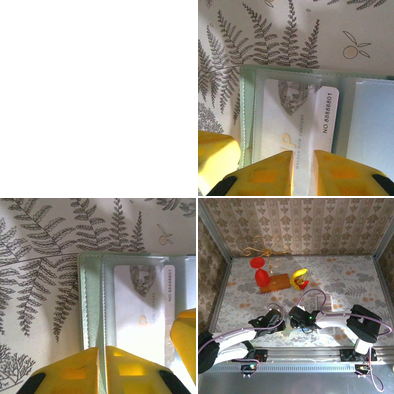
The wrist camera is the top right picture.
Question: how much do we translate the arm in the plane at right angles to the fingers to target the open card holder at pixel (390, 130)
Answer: 46mm right and 21mm up in the gripper's own frame.

